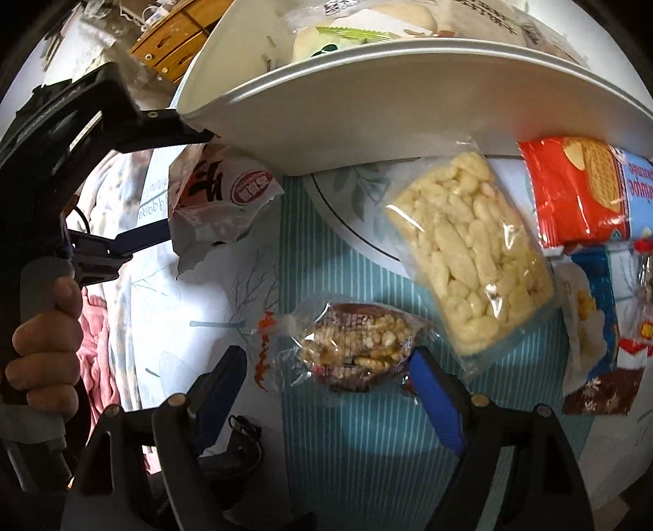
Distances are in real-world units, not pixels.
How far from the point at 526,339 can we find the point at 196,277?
218 millimetres

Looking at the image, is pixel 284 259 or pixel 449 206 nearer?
pixel 449 206

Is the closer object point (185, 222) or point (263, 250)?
point (185, 222)

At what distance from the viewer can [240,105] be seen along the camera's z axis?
74 millimetres

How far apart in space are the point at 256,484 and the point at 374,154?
0.808 feet

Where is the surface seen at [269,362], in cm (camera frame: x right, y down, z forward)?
(-3.5, 5.0, 14.5)

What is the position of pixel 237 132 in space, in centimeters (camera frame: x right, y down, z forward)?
(-4.0, -6.6, 9.3)

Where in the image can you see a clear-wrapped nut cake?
(354,348)

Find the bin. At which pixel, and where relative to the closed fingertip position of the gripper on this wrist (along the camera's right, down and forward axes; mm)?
(367,119), offset (16, -106, -39)

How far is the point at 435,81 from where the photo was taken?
0.063 m

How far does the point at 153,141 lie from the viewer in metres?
0.082

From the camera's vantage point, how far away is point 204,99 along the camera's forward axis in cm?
7.8

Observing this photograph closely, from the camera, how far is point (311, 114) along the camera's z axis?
0.087 meters

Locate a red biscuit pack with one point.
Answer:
[579, 191]

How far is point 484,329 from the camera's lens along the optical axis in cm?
8.4

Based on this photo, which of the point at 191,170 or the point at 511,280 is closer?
the point at 511,280

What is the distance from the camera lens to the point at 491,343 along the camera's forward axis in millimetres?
85

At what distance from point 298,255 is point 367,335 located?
0.066 m

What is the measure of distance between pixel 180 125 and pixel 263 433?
18.7 centimetres

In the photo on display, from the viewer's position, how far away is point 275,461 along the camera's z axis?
0.140 meters
